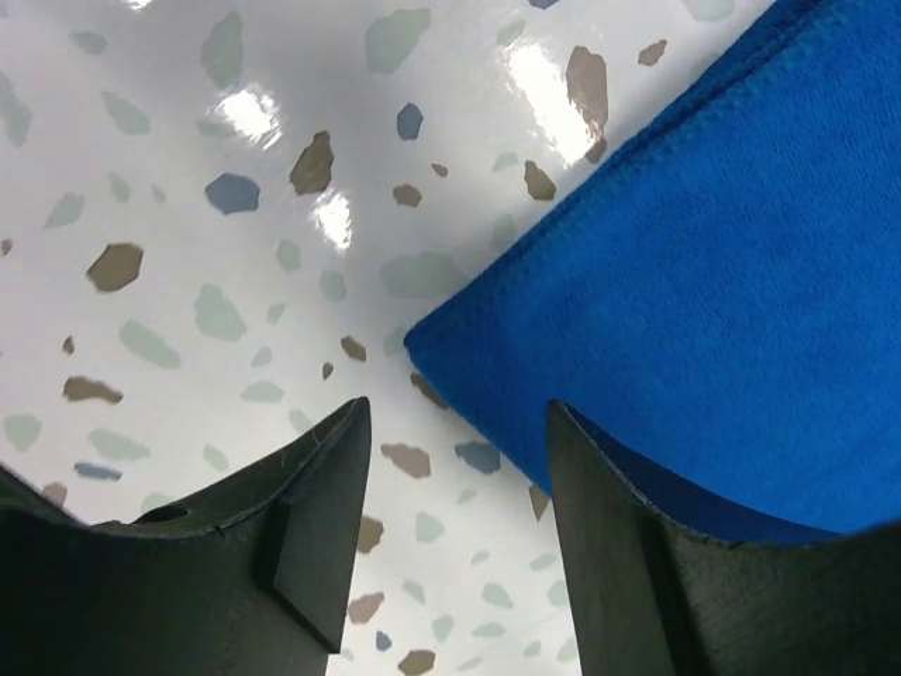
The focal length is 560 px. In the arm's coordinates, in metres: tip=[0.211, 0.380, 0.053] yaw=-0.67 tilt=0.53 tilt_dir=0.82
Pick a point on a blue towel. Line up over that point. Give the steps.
Blue towel: pixel (706, 299)
Where the gripper would land: (453, 372)
Error right in the image ≈ 0.077 m
Error up in the image ≈ 0.024 m
Image right, in the arm's axes = (cos(yaw), sin(yaw)) = (cos(-0.67), sin(-0.67)) = (0.784, -0.621)
Image up, in the arm's axes = (-sin(yaw), cos(yaw)) = (0.621, 0.784)
Move = error right * image right + error up * image up = 0.077 * (0.784, -0.621) + 0.024 * (0.621, 0.784) = (0.075, -0.029) m
Goal = tip + move = (0.211, 0.380) + (0.075, -0.029) = (0.286, 0.351) m
Distance to move = sqrt(0.075^2 + (-0.029)^2) = 0.080 m
Lined up before moving (within 0.02 m)? 0.080 >= 0.02, so no
